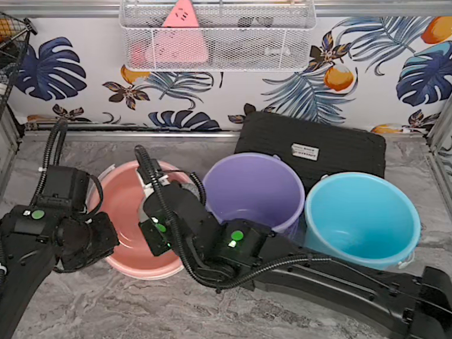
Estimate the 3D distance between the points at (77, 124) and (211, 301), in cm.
68.6
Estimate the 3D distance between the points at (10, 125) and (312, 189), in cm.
83.2
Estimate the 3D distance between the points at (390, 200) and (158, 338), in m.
0.54
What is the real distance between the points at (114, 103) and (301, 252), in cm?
82.9
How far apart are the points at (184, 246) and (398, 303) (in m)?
0.26
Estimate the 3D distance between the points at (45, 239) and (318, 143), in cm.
77.7
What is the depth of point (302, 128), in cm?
120.7
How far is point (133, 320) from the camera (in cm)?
90.9
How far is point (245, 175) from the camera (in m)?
0.93
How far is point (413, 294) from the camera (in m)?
0.47
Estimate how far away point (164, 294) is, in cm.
94.6
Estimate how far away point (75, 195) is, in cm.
65.2
